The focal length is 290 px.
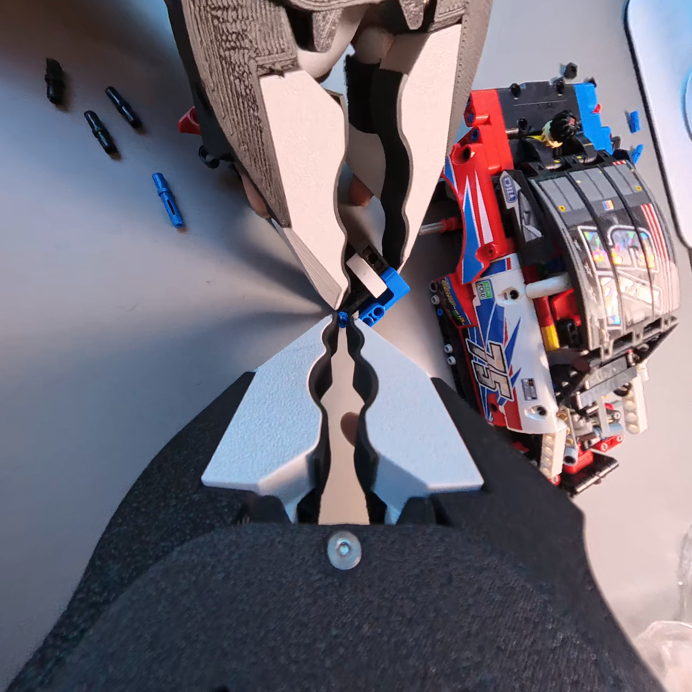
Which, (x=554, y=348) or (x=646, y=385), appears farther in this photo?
(x=646, y=385)

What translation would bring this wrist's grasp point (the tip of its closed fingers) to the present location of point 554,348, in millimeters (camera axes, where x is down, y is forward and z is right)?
(16, 30, 131)

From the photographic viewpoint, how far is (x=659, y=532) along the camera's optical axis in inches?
10.27

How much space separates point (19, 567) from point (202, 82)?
19.5 cm

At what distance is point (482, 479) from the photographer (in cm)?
6.5

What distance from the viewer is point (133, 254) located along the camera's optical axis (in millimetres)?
135

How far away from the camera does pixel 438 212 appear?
0.19 metres

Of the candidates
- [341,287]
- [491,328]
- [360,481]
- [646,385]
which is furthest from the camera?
[646,385]

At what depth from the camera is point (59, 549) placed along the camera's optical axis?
127 millimetres

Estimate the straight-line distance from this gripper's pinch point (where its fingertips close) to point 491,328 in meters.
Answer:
0.08

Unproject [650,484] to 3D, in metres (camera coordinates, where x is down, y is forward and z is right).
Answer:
(0.123, 0.256, 0.269)

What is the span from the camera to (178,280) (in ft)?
0.46

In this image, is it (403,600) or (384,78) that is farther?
(384,78)

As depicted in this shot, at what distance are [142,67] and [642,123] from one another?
1.217 feet

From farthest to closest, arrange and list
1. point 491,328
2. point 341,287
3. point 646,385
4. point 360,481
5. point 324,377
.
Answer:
1. point 646,385
2. point 491,328
3. point 341,287
4. point 324,377
5. point 360,481

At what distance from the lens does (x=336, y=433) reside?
0.547 ft

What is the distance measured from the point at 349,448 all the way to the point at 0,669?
0.17 metres

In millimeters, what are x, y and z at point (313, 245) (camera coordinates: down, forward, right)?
(-39, 113, -13)

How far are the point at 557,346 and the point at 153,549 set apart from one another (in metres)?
0.22

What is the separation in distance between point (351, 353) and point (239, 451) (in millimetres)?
69

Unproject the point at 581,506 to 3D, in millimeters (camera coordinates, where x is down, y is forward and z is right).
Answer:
(127, 229, 186)

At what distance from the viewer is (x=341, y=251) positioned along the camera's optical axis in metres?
0.12

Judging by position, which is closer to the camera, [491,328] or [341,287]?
[341,287]

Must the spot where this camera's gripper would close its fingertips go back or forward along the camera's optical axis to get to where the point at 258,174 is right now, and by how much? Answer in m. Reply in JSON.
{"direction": "back", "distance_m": 0.065}

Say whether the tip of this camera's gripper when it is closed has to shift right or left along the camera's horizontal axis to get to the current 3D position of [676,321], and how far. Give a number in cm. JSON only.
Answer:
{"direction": "right", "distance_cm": 17.7}

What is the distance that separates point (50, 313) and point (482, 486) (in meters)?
0.18

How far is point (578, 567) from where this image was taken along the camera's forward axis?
51 millimetres
